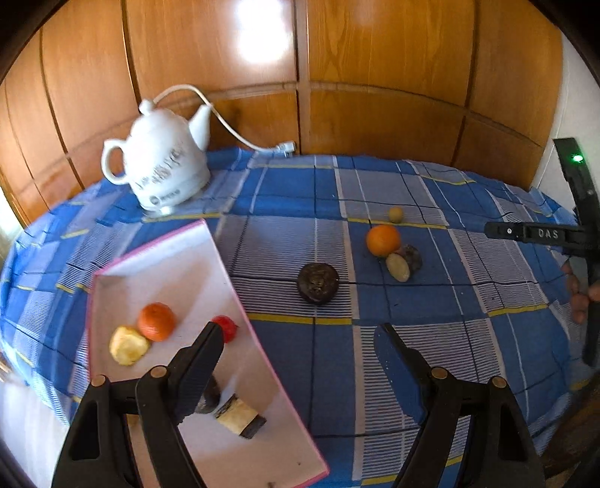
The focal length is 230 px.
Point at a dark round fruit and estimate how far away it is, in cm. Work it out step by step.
Location: (318, 282)
Endpoints: (296, 284), (339, 284)
Apparent size = 339 - 296 = 43 px
Physical size ≈ 4.2 cm
Distance = focal length * physical size / apparent size = 230 * 4.2 / 43 = 22.5 cm
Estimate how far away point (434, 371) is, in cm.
7.0
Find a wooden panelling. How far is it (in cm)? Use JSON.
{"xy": [375, 75], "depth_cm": 32.7}
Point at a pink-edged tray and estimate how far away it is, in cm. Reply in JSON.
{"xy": [180, 263], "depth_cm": 26.4}
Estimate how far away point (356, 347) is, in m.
0.198
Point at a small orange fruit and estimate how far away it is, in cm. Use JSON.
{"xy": [156, 321], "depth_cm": 18.1}
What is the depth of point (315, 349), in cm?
19.9
